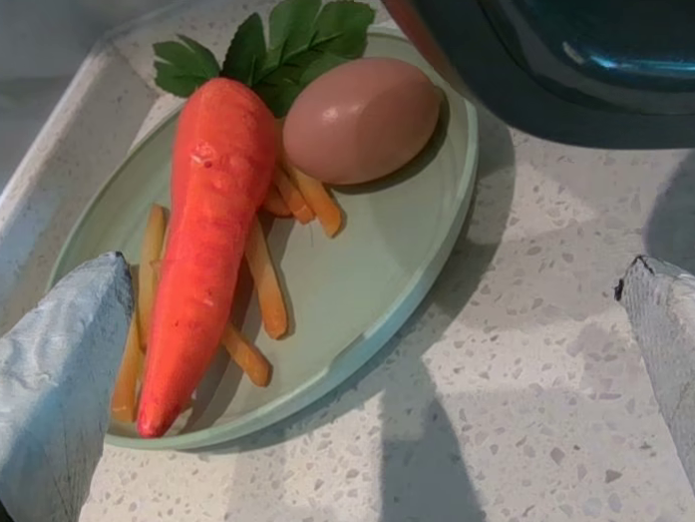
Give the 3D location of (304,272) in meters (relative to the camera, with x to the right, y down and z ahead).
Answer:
(-0.017, 0.005, 0.250)

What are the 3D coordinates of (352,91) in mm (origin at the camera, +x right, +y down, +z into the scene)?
(2, -61, 239)

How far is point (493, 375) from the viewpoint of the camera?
0.19 meters

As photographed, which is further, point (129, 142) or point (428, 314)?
point (129, 142)

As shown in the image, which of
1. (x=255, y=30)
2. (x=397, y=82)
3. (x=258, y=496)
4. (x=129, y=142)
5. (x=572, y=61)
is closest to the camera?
(x=572, y=61)

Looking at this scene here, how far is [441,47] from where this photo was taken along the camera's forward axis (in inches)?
2.87

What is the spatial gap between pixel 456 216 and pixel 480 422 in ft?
0.20

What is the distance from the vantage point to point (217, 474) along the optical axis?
0.712 feet

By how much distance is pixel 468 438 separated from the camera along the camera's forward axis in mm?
183

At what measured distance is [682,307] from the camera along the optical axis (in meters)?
0.11

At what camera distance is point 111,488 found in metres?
0.24

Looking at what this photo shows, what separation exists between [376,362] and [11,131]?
268 millimetres

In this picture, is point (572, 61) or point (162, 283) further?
point (162, 283)

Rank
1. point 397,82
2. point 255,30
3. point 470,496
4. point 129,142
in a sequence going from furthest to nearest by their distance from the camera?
point 129,142
point 255,30
point 397,82
point 470,496

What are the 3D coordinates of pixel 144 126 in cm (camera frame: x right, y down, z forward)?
(-13.1, -8.6, 41.9)

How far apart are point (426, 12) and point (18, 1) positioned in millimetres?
383

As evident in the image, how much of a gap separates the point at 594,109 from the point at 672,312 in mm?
50

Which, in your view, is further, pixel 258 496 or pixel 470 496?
pixel 258 496

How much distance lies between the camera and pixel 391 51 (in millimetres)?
282

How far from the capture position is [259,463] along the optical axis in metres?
0.21

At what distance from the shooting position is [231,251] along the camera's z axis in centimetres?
23.8

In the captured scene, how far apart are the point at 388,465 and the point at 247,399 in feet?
0.20

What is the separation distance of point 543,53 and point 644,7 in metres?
0.02
